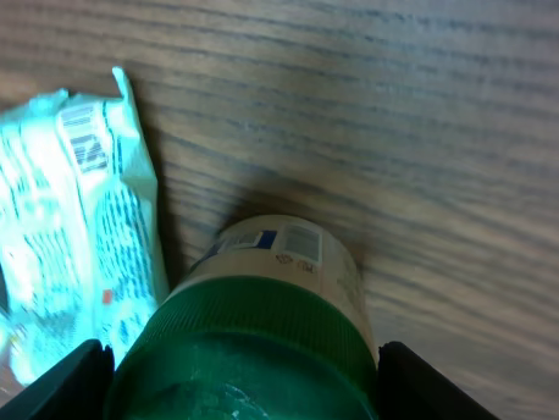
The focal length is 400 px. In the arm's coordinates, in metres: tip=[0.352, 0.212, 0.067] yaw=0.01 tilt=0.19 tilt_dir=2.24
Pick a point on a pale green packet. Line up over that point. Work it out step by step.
Pale green packet: at (54, 166)
Spot straight below the gripper: (254, 363)
Gap right in the image: about -0.081 m
Gap up in the image: about 0.038 m
Image right, in the arm's axes = (cos(yaw), sin(yaw)) = (cos(0.01), sin(0.01)) = (1.000, 0.010)
Image up, in the arm's axes = (-sin(yaw), cos(yaw)) = (-0.010, 1.000)
Move = gap right * image right + gap up * image up = -0.081 * (1.000, 0.010) + 0.038 * (-0.010, 1.000) = (-0.081, 0.037) m
Target = tip + move = (0.352, 0.212) + (-0.081, 0.037) = (0.271, 0.249) m
Length of the move = sqrt((-0.081)^2 + 0.037^2) = 0.089 m
Already lined up (within 0.02 m)? 0.089 >= 0.02, so no
